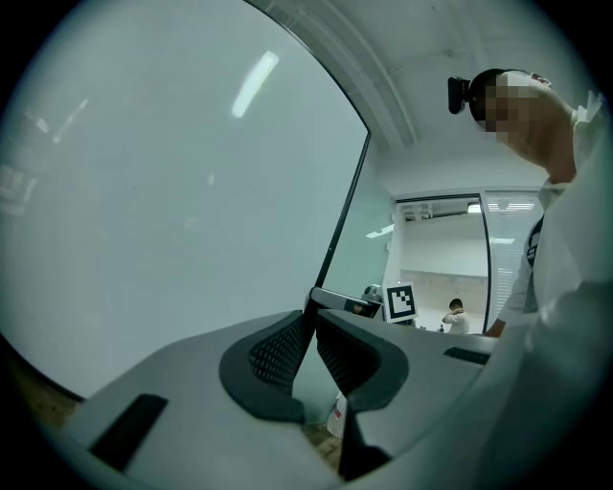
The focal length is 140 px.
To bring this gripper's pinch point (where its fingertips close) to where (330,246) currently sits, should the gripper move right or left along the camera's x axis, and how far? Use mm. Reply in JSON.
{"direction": "right", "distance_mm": 42}

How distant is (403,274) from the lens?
2813mm

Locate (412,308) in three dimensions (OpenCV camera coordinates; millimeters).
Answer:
(181, 114, 203)

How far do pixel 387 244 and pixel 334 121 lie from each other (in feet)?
3.95

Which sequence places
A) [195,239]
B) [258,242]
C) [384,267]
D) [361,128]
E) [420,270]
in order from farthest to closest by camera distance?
[420,270]
[384,267]
[361,128]
[258,242]
[195,239]

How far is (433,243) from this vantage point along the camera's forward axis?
246.2 centimetres

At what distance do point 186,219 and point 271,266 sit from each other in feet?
0.42

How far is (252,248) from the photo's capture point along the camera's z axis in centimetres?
19.0

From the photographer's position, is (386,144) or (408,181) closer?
(408,181)

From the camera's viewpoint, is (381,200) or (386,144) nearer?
(381,200)

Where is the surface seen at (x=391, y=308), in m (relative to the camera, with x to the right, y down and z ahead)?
(0.139, 0.109, 0.207)

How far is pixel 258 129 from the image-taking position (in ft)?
0.59

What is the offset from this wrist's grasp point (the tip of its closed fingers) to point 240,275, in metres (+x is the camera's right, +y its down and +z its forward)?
(-0.095, -0.010, 0.069)

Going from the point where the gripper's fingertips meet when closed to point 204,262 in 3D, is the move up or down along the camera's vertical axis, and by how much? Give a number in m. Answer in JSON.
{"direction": "up", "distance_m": 0.030}

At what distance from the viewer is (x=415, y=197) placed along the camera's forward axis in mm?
1330

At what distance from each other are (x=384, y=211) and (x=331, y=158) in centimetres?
121.0

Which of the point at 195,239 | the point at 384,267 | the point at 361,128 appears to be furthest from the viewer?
the point at 384,267

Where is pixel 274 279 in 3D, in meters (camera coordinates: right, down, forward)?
(-0.049, 0.057, 0.213)

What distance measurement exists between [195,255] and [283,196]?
0.479ft

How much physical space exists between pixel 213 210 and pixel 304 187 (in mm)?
153

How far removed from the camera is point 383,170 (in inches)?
67.39

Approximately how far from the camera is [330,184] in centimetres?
29.2

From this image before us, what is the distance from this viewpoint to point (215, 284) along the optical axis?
6.21 inches

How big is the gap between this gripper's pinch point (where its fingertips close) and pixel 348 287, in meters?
0.98

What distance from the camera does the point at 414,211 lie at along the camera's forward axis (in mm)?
2513

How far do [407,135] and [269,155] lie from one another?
240.9 centimetres
